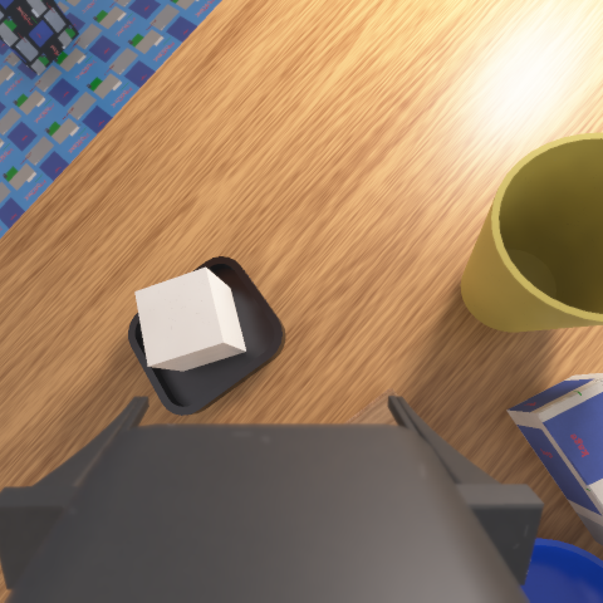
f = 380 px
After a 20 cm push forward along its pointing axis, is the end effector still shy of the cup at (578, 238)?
no

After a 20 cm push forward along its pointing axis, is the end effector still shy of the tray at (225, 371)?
no

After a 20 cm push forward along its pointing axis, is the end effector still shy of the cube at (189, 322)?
no

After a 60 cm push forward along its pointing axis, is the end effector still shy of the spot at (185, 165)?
no

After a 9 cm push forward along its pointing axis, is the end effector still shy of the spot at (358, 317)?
yes

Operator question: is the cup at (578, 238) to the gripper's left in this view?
no

